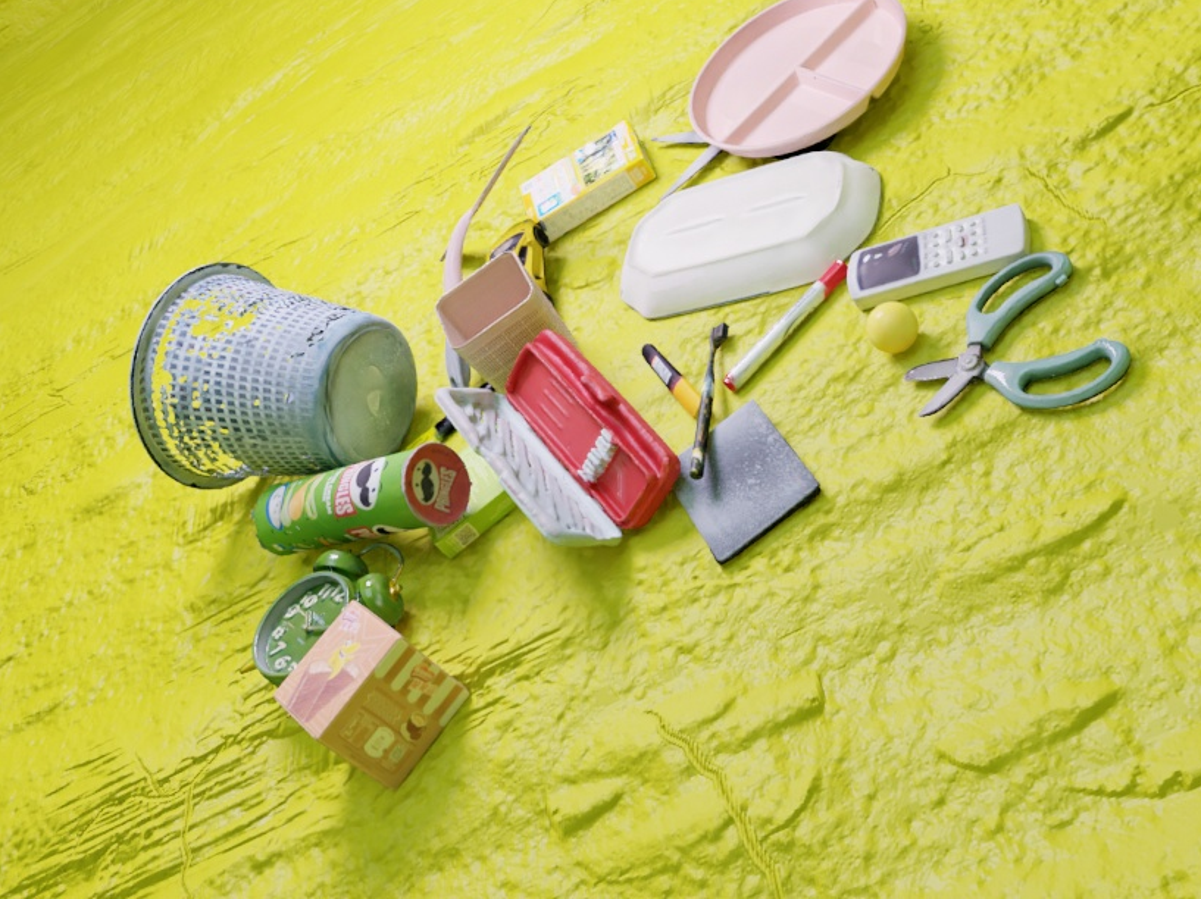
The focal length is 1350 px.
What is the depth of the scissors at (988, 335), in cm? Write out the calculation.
Edges: (908, 372), (1127, 372)
Actual size across the line of sight: about 16.3 cm
Size in the image = 1127 - 908 = 219 px
Distance from the camera = focal length * actual size / size in the image = 1350 * 16.3 / 219 = 100.5 cm
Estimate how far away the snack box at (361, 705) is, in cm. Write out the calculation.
Edges: (312, 646), (432, 744)
Actual size across the line of sight: about 11.9 cm
Size in the image = sqrt((432 - 312)^2 + (744 - 646)^2) = 155 px
Distance from the camera = focal length * actual size / size in the image = 1350 * 11.9 / 155 = 103.6 cm
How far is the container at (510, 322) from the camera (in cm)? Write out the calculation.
Edges: (442, 295), (500, 389)
Actual size across the line of sight: about 10.1 cm
Size in the image = sqrt((500 - 442)^2 + (389 - 295)^2) = 110 px
Distance from the camera = focal length * actual size / size in the image = 1350 * 10.1 / 110 = 124.0 cm
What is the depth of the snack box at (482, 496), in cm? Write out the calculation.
Edges: (445, 441), (506, 517)
Actual size across the line of sight: about 8.6 cm
Size in the image = sqrt((506 - 445)^2 + (517 - 441)^2) = 97 px
Distance from the camera = focal length * actual size / size in the image = 1350 * 8.6 / 97 = 119.7 cm
